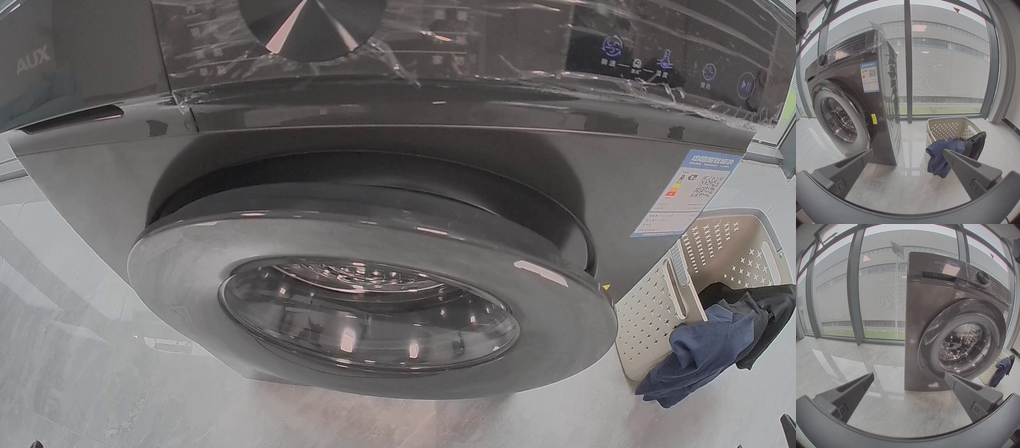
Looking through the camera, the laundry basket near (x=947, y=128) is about 595 millimeters away.
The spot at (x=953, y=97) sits 1080 millimeters from the camera.
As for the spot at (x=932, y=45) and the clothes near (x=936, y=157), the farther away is the spot at (x=932, y=45).
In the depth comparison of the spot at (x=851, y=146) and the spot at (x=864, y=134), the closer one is the spot at (x=864, y=134).
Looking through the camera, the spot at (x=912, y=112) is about 1192 millimeters away.
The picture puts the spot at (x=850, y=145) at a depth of 377 millimeters.
